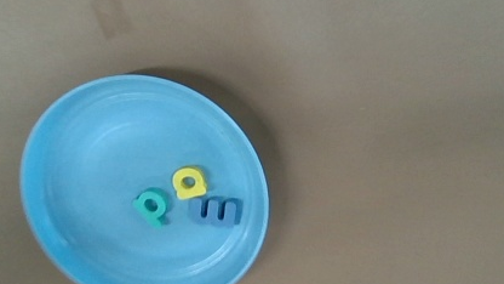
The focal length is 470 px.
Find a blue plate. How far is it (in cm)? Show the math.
Pixel: (112, 141)
Edges: (30, 135), (258, 249)
Apparent size = √((258 − 30)² + (249 − 135)²) = 255 px
Actual size ≈ 19.6 cm
Depth = focal length × actual size / apparent size = 470 × 19.6 / 255 = 36.1 cm
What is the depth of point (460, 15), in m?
0.309
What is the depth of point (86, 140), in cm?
37.2
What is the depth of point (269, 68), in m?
0.339
